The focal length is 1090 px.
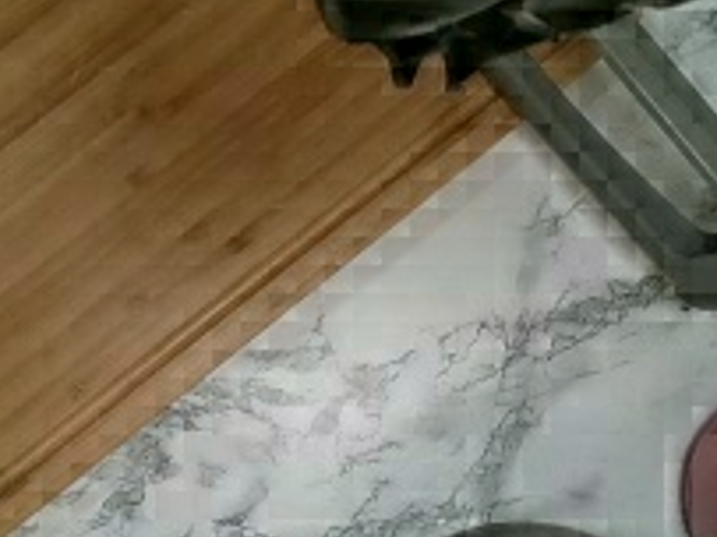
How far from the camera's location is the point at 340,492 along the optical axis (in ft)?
1.607

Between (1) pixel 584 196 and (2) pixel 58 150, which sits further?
(1) pixel 584 196

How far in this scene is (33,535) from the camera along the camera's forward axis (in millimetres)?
477

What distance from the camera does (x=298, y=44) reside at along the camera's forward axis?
484mm

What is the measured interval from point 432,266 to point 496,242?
31mm

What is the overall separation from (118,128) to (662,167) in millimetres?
246

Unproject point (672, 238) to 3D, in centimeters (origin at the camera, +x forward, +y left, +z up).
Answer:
(46.9, -12.9, 1.3)

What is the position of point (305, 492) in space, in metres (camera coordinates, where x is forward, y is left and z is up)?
(0.489, 0.024, -0.100)

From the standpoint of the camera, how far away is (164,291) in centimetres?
47.4

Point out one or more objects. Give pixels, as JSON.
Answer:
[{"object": "door handle", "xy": [676, 174]}]

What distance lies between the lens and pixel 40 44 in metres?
0.476

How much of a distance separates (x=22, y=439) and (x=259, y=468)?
0.106m

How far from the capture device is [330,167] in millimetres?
481

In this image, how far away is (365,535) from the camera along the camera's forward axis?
49.0 centimetres

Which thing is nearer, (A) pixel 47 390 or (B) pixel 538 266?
(A) pixel 47 390

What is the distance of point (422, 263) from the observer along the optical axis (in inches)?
19.67

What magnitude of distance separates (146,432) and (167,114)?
14.3cm
